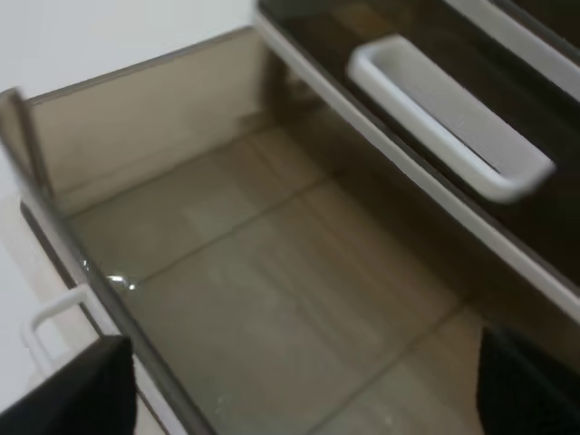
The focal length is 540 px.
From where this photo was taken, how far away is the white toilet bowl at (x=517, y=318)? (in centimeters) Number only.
No white toilet bowl in this image.
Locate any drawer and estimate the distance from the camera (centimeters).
(x=273, y=300), 35.5 centimetres
